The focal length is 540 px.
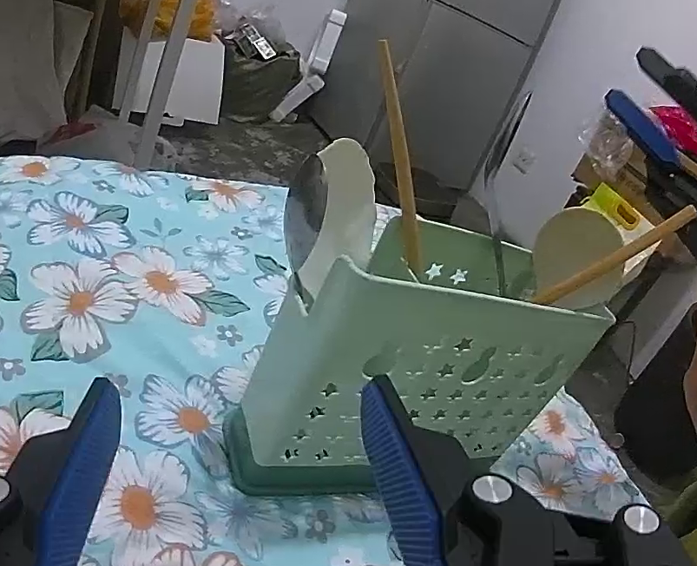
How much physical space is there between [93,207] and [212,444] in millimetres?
199

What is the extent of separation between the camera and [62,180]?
1.185 ft

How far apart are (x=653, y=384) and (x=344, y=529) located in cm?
141.2

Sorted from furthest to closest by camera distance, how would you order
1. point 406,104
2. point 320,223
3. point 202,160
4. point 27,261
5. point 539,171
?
point 539,171, point 406,104, point 202,160, point 27,261, point 320,223

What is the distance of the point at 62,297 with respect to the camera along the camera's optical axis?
0.282 m

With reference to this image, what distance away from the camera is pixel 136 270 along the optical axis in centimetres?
32.8

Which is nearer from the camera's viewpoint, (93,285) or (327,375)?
(327,375)

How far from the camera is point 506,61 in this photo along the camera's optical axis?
2016mm

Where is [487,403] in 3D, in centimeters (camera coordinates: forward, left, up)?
(28.4, -7.8, -6.6)

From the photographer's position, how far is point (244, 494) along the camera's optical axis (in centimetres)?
25.3

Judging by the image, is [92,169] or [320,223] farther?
[92,169]

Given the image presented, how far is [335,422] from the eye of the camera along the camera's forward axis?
0.246 meters

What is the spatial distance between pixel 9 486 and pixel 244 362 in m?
0.256

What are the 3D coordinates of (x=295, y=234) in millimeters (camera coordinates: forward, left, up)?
(221, 22, 20)

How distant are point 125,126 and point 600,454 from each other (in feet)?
4.140

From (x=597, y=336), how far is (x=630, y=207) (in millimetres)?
1357

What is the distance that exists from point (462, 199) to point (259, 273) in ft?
6.912

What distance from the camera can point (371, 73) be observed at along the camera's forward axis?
6.569 feet

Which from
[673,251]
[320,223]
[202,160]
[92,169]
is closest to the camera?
[320,223]

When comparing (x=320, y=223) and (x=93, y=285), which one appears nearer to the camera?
(x=320, y=223)

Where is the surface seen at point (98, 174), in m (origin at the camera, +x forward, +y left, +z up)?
(0.387, 0.198, 0.087)

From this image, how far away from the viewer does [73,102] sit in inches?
55.37

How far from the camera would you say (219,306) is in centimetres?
34.6
